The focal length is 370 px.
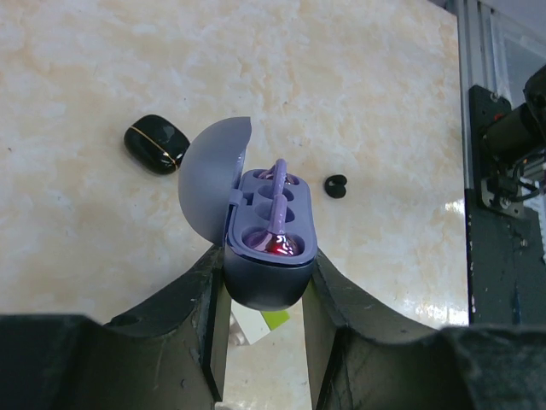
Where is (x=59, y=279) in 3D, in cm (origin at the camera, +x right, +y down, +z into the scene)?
(-15.8, 5.5, 26.6)

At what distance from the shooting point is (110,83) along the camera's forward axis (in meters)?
0.337

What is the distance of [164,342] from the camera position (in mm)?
45

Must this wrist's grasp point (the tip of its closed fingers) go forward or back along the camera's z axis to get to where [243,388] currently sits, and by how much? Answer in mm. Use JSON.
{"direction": "forward", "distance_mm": 137}

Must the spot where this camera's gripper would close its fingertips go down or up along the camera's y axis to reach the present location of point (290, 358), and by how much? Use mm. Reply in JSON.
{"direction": "down", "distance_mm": 109}

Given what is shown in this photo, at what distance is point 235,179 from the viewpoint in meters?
0.119

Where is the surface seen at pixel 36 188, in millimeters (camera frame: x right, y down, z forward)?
(-185, -13, 282)

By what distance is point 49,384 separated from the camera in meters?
0.030

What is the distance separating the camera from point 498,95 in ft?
1.793

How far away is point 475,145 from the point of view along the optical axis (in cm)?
48.9

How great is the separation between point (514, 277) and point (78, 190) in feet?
1.541

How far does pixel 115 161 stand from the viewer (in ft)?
1.025

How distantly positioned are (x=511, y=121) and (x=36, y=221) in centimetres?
51.6

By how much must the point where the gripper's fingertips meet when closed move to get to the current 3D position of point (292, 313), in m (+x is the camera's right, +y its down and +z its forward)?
(0.020, 0.075, 0.173)

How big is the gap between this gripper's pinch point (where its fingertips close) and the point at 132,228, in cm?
18.6

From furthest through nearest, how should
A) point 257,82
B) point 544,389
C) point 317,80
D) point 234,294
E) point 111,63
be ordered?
1. point 317,80
2. point 257,82
3. point 111,63
4. point 234,294
5. point 544,389

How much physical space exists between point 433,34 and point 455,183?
25.4cm

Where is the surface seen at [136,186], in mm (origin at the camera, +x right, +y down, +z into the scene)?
(-117, -16, 312)

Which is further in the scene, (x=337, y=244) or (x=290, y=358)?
(x=337, y=244)

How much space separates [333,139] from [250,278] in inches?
13.06

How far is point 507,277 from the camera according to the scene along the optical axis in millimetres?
429

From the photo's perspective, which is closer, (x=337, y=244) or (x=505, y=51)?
(x=337, y=244)

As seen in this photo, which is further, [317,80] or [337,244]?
[317,80]

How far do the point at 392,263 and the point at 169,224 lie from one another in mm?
225

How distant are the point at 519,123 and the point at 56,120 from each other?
49.8 centimetres

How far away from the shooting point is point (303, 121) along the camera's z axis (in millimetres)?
405

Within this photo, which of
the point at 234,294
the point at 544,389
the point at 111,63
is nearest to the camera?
the point at 544,389
